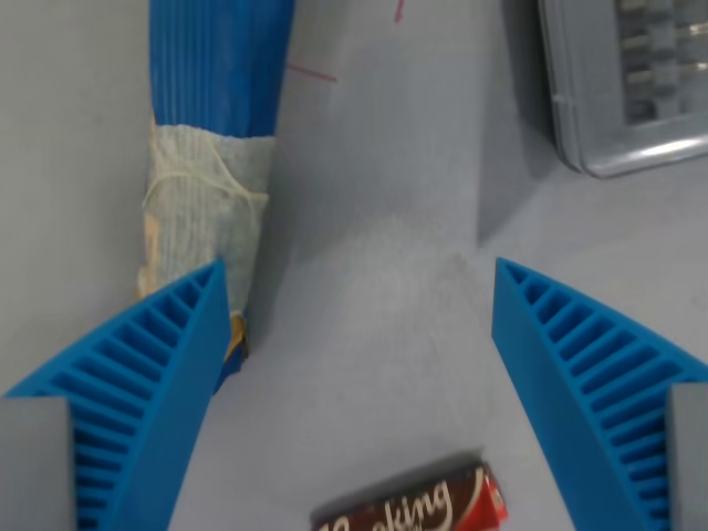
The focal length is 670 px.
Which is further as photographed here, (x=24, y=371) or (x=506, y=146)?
(x=24, y=371)

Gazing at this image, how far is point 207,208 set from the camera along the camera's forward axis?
0.19 metres

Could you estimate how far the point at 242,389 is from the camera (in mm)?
247

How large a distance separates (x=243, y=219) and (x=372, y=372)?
0.08 m

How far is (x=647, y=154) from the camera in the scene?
0.19 m

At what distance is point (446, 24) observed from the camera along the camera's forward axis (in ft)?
0.65

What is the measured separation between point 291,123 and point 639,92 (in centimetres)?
10.2

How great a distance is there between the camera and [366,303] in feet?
0.77

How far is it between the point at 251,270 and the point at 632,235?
4.94 inches

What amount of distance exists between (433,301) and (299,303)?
0.05m

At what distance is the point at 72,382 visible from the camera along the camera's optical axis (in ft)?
0.34

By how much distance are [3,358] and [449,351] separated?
0.16 metres

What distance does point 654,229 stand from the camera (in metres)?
0.22

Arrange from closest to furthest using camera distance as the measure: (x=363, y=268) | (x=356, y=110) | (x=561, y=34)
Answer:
(x=561, y=34)
(x=356, y=110)
(x=363, y=268)

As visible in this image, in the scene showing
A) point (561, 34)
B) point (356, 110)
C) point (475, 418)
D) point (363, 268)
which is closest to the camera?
point (561, 34)

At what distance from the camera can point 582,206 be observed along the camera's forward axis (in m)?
0.22

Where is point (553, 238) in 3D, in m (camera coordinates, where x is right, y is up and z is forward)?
(0.065, 0.011, 0.224)

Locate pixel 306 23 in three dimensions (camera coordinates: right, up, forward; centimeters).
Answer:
(-1.5, 7.3, 19.8)

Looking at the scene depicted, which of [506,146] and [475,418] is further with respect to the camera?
[475,418]

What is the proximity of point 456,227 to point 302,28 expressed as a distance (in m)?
0.08

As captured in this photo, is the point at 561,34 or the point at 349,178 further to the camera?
the point at 349,178

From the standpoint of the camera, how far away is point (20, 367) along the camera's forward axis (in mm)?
241

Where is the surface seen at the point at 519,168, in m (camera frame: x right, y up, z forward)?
(0.052, 0.033, 0.215)
